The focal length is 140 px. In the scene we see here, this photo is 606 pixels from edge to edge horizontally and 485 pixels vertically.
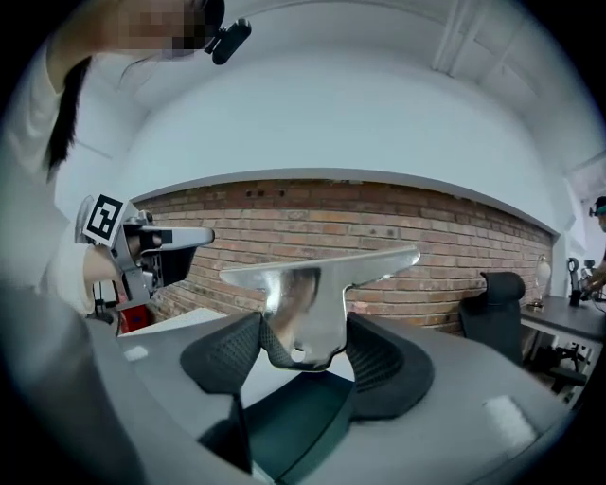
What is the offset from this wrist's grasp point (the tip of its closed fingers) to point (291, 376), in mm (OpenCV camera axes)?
(-27, 310, 200)

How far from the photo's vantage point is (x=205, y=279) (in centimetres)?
76.2

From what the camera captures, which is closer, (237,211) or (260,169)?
(260,169)

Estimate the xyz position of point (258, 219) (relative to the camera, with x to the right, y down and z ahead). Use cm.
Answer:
(-23.4, -12.6, 73.2)

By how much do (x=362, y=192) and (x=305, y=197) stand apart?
0.28 metres

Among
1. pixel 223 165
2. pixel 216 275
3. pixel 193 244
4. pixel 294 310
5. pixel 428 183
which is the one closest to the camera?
pixel 294 310

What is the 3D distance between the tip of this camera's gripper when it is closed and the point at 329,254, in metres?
0.56

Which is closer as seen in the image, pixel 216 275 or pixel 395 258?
pixel 395 258

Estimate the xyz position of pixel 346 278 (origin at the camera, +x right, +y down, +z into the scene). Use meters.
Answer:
(0.031, 0.026, 0.100)

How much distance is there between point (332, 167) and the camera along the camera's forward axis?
54.8 centimetres

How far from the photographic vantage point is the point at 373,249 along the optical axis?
621mm

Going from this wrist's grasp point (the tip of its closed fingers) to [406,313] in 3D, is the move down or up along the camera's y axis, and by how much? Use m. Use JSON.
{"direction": "down", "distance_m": 0.284}

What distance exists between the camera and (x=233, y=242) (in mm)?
748

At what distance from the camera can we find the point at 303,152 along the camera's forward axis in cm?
57.6

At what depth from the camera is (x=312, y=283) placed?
0.329 ft

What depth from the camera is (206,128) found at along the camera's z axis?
2.382ft

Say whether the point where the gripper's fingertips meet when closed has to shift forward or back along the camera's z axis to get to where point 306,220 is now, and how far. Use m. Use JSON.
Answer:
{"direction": "forward", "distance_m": 0.579}

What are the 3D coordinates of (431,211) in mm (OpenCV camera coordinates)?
(652, -161, 581)

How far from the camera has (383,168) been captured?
0.51 metres

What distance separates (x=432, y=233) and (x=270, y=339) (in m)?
0.83

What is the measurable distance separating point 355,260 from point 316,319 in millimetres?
51

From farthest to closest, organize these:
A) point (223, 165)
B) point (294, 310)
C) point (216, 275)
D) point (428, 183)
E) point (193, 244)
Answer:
point (216, 275)
point (223, 165)
point (428, 183)
point (193, 244)
point (294, 310)

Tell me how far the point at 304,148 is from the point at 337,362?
0.84 metres

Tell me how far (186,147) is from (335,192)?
43.39 inches

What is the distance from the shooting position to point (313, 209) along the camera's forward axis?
683 millimetres

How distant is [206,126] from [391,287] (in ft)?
4.94

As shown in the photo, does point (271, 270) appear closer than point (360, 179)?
Yes
